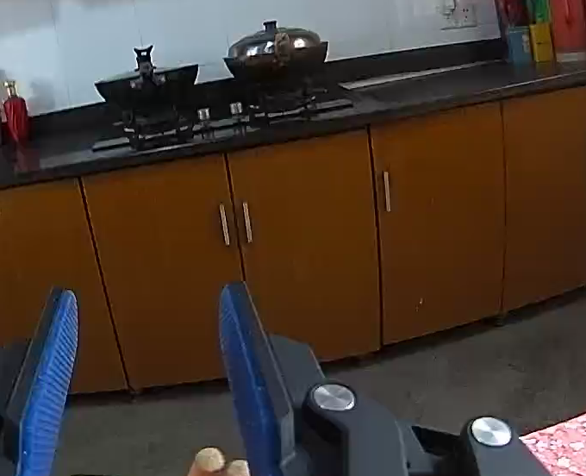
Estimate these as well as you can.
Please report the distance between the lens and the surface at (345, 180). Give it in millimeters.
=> 1402 millimeters
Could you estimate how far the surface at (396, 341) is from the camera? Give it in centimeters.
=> 160.9 centimeters
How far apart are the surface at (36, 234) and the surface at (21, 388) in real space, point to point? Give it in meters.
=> 1.378 meters
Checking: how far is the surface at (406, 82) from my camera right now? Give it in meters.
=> 1.729 meters
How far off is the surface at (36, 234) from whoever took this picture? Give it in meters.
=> 1.302 meters
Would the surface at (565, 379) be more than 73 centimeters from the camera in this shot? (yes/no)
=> yes
